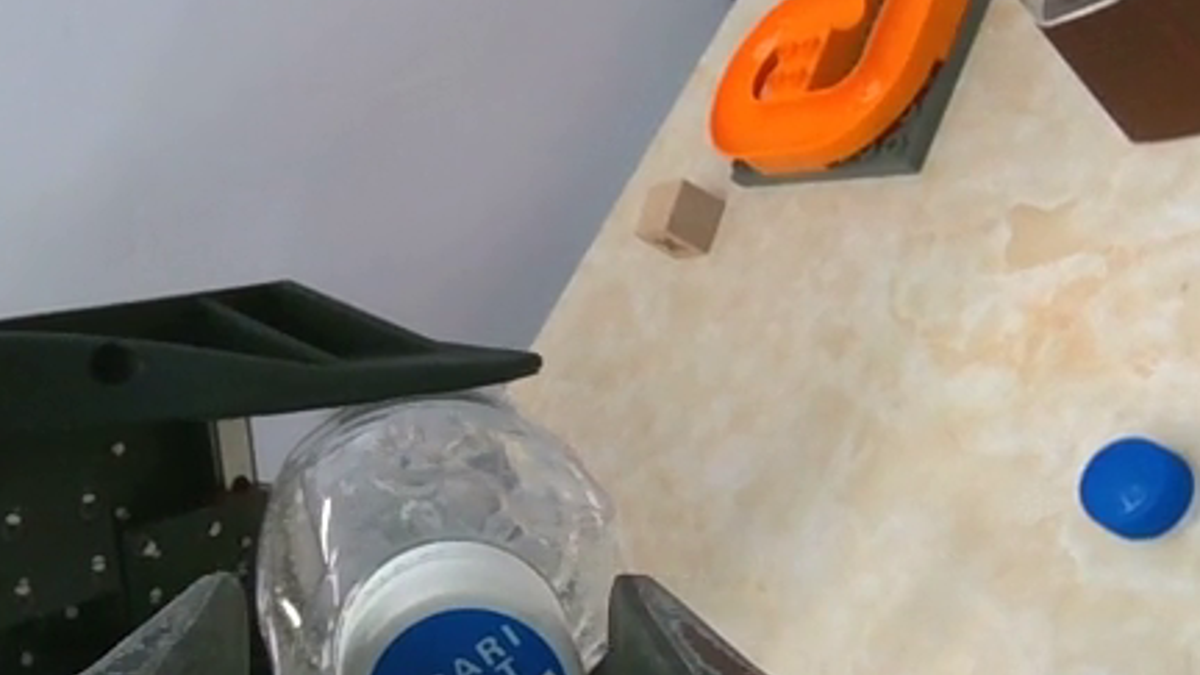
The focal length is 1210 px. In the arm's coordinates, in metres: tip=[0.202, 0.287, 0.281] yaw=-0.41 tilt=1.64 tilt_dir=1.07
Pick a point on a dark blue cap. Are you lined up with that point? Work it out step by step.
Dark blue cap: pixel (1134, 484)
Where the gripper would land if it went straight down: (429, 596)
Error right in the picture: about 0.006 m
Error up in the picture: about 0.155 m
Picture right, in the arm's axes = (cos(yaw), sin(yaw)) = (cos(-0.41), sin(-0.41)) = (0.917, -0.399)
Picture up, in the arm's axes = (-sin(yaw), cos(yaw)) = (0.399, 0.917)
Move = error right * picture right + error up * picture up = 0.006 * (0.917, -0.399) + 0.155 * (0.399, 0.917) = (0.067, 0.140) m
Target = tip + move = (0.202, 0.287) + (0.067, 0.140) = (0.269, 0.427) m
Length of the move = sqrt(0.067^2 + 0.140^2) = 0.155 m
Lined up (within 0.02 m)? 0.155 >= 0.02, so no
